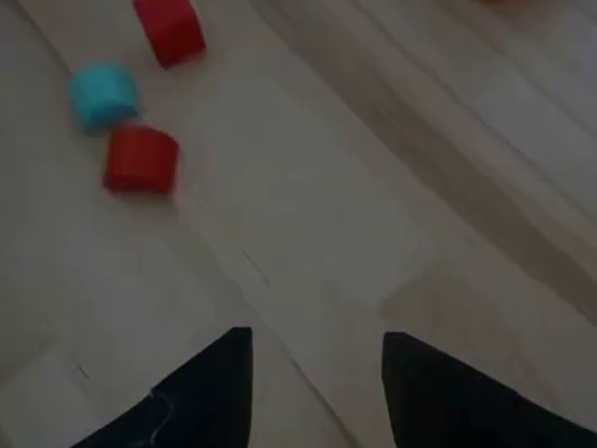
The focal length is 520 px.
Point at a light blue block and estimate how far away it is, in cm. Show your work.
Position in the image: (102, 89)
Endpoints: (73, 107), (133, 81)
Span in the image = sqrt((133 - 73)**2 + (107 - 81)**2) = 65 px
Real span ~ 3.7 cm
Depth = focal length * real span / span in the image = 520 * 3.7 / 65 = 29.6 cm
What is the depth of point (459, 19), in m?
0.31
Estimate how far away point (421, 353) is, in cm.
9.2
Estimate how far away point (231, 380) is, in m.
0.08
